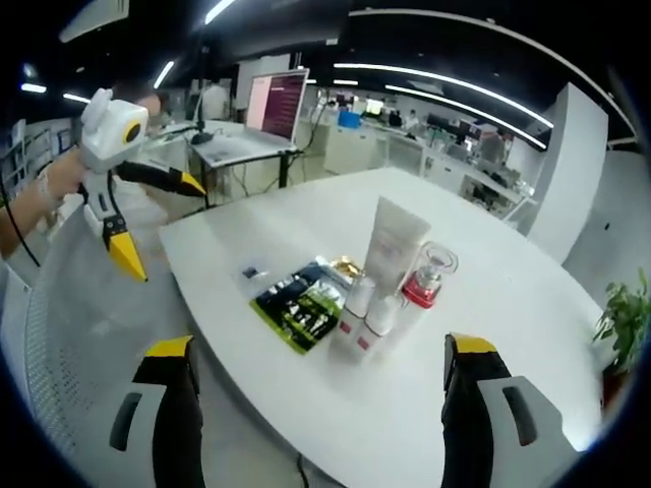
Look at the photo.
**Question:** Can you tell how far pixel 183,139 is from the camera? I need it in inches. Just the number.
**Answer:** 51.4

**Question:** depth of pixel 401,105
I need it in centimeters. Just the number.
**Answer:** 440.7

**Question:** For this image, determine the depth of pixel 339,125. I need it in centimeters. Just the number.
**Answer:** 282.2

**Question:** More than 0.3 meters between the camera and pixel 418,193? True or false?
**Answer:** true

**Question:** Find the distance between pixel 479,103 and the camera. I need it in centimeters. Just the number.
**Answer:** 302.5

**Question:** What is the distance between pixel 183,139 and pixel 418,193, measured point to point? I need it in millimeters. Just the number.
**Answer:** 1700

